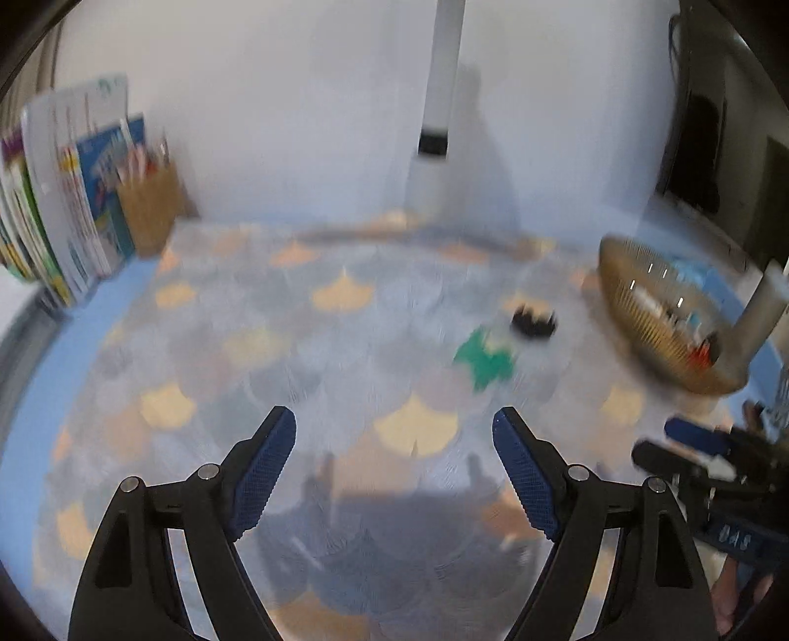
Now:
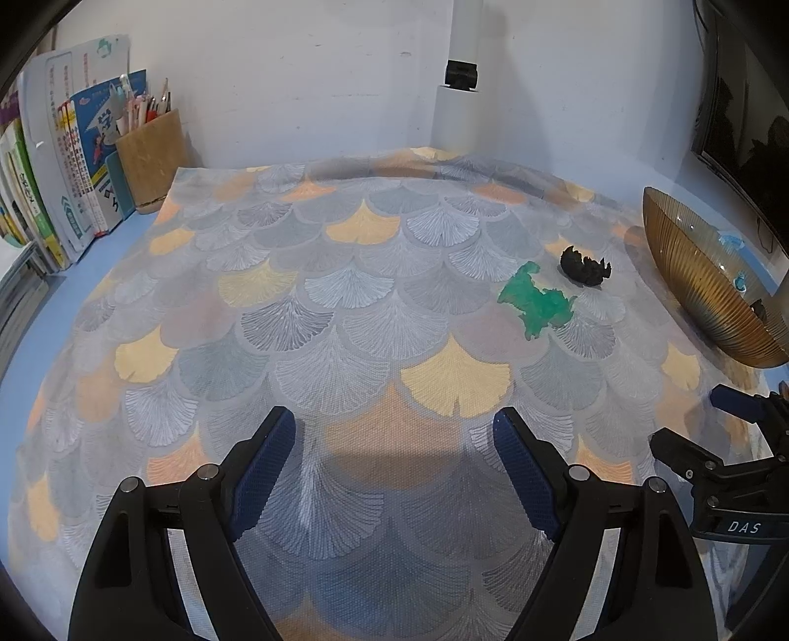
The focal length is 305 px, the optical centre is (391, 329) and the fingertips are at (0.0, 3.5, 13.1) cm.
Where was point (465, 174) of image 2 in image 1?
[434, 237]
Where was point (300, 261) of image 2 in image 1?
[292, 325]
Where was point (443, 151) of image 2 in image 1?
[414, 217]
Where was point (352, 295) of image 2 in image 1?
[335, 357]
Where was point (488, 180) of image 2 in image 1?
[455, 242]
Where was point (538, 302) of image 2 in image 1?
[488, 359]
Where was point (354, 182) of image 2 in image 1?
[335, 248]
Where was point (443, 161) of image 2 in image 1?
[413, 227]
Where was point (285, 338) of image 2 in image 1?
[284, 394]
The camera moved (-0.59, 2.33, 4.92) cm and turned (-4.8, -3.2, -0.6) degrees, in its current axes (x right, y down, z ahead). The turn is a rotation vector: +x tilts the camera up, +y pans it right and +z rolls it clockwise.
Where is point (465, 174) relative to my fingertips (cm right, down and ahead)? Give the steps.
In image 1: (434, 237)
Lens distortion: too large to triangulate
Depth by eye ~ 26.6 cm
Right of the camera ~ 7.3 cm
Down from the camera ~ -15.3 cm
Offset = (right, down, depth) - fingertips = (7.3, -15.3, 26.6) - (0.0, 3.5, 13.1) = (7.3, -18.8, 13.5) cm
Would the fingertips close on that exact spot? no
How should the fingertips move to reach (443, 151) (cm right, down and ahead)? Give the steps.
In image 1: (414, 217)
Lens distortion: too large to triangulate
Depth by eye ~ 26.0 cm
Right of the camera ~ 5.2 cm
Down from the camera ~ -17.6 cm
Offset = (right, down, depth) - fingertips = (5.2, -17.6, 26.0) - (0.0, 3.5, 13.1) = (5.2, -21.1, 12.9) cm
Would the fingertips close on that exact spot? no
